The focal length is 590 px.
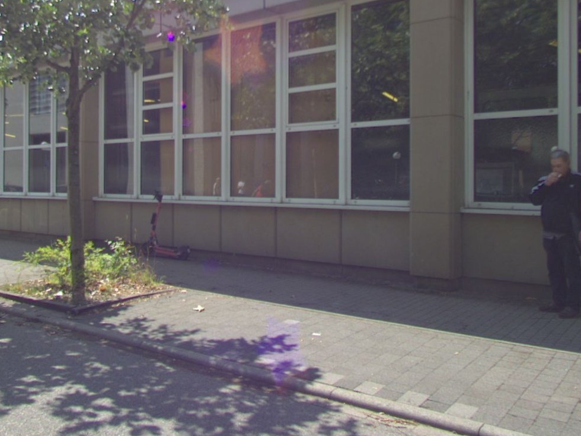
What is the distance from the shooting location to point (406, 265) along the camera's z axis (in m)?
8.74

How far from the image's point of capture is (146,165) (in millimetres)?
11841

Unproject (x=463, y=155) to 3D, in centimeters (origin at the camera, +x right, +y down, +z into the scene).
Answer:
(224, -81, 825)

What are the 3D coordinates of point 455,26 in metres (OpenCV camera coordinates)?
(2.08, -2.39, 7.88)

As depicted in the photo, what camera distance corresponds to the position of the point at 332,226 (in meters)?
9.29

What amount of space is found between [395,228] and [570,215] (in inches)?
95.8

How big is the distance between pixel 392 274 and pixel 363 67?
11.3 feet

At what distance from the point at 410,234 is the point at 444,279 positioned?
82 cm

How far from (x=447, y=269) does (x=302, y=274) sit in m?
2.42

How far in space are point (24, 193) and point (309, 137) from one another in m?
8.12

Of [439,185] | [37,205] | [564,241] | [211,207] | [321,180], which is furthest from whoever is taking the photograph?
[37,205]

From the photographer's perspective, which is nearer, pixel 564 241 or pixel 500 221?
pixel 564 241

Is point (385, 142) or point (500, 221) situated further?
point (385, 142)

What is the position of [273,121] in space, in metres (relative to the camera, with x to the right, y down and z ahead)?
(-0.30, -1.60, 10.11)

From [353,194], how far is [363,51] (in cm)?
258

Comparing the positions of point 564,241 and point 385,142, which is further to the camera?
point 385,142

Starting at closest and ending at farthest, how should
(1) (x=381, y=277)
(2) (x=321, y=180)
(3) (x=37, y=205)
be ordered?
(1) (x=381, y=277) → (2) (x=321, y=180) → (3) (x=37, y=205)

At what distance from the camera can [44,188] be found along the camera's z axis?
15088 millimetres

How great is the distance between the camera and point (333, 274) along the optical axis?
9.38 meters

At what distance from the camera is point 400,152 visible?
11456 mm

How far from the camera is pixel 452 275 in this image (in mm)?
8055

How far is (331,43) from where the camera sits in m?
9.58

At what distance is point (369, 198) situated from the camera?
1054cm
